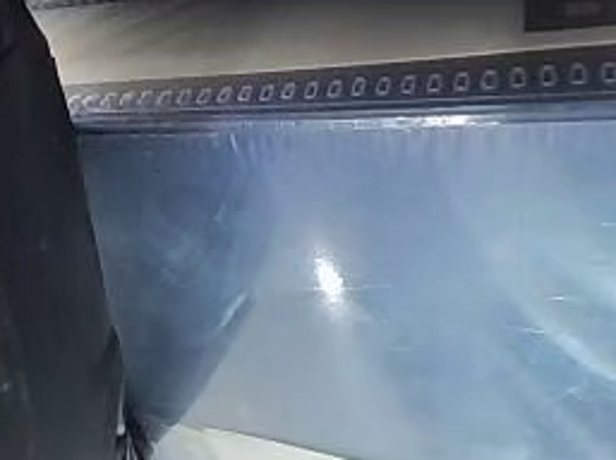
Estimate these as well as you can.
Question: How far is the surface at 408,355 located from the surface at 442,288?
Answer: Approximately 1.3 cm

Question: How far is the surface at 377,192 located from the surface at 497,159?
Answer: Approximately 1.3 cm

Question: How far is the surface at 439,334 located from the surface at 145,135?
Answer: Approximately 4.6 cm

Question: camera to the surface at 329,406 distance pls
Answer: Approximately 11.3 cm

Question: What is the distance between the camera and the surface at 497,159?
Answer: Approximately 8.4 cm

